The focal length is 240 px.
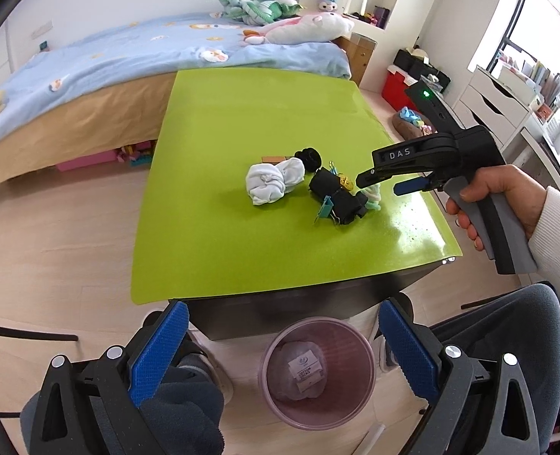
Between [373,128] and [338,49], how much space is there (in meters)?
0.376

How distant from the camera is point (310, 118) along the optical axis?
412mm

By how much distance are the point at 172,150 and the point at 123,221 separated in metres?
0.492

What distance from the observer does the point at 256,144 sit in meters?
0.340

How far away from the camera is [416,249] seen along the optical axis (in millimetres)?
286

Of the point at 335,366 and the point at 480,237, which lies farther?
the point at 335,366

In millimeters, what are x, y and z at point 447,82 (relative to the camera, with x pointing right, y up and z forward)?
(1234, 1100, 1169)

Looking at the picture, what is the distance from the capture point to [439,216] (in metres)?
0.349

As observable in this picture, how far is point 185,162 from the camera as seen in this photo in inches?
11.75

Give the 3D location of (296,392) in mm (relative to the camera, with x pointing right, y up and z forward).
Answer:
(38, -380, 446)

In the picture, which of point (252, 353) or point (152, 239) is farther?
point (252, 353)

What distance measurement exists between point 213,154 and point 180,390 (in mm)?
299

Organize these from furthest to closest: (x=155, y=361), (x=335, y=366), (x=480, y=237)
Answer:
(x=335, y=366), (x=480, y=237), (x=155, y=361)

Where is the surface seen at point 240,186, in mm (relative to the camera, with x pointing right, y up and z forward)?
(-49, 51, 289)

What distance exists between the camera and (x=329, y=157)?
0.354m

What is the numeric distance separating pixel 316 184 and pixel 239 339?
1.438ft

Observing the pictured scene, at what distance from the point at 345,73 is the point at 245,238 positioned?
0.623 m

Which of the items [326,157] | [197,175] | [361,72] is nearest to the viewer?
[197,175]

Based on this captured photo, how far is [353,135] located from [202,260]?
352mm

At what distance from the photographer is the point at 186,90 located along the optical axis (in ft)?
1.372

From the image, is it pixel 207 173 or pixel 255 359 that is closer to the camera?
pixel 207 173

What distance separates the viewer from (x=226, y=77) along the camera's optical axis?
1.540ft

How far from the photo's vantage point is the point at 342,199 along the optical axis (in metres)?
0.266
